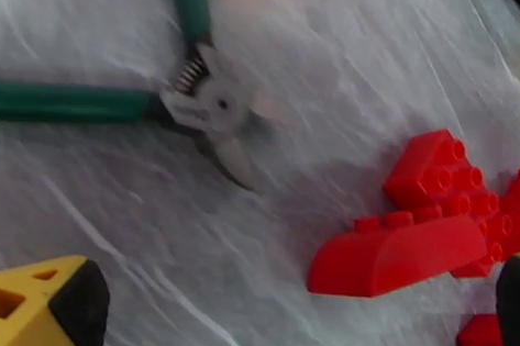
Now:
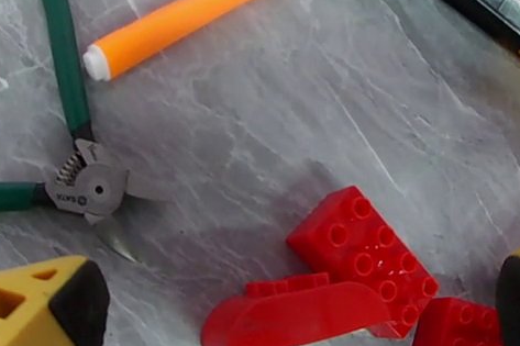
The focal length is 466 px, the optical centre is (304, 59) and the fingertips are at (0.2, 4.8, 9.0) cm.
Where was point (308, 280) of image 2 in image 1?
[425, 215]
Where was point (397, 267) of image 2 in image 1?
[485, 209]
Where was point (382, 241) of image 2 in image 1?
[474, 183]
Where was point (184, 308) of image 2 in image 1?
[290, 246]
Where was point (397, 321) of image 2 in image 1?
[489, 257]
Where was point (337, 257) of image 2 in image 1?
[443, 196]
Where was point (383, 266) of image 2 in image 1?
[476, 207]
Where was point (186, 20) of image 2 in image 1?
out of view
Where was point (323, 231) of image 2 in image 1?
[427, 170]
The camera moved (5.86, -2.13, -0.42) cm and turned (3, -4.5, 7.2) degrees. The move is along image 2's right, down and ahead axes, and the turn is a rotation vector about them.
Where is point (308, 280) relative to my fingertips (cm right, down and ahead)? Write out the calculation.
Same point in image 1: (425, 215)
Lens distortion: small
Corrected for the turn = (425, 215) rotated by (-3, 4.5, -7.2) degrees = (489, 227)
Disparity in x = 489 - 308 = 181 px
Pixels from centre = 489 - 304 = 185 px
Depth = (focal length · move right - pixels from centre · move ahead) / disparity = (466 · 5.86 - 185 · (-0.42)) / 181 = (2730.76 - (-77.7)) / 181 = 2808.46 / 181 = 15.5 cm
Right of the camera ≈ 0.1 cm
Down from the camera ≈ 8.0 cm
From the fingertips = (right, down, depth) - fingertips = (0.1, 8.0, 15.5) - (0.2, 4.8, 9.0) = (-0.1, 3.2, 6.5) cm
Between the fingers? no
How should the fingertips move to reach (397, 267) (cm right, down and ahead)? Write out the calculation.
Same point in image 1: (485, 209)
Lens distortion: too large to triangulate
Depth ≈ 17.0 cm
Right of the camera ≈ 3.7 cm
Down from the camera ≈ 8.4 cm
From the fingertips = (right, down, depth) - fingertips = (3.7, 8.4, 17.0) - (0.2, 4.8, 9.0) = (3.5, 3.6, 8.0) cm
Between the fingers? no
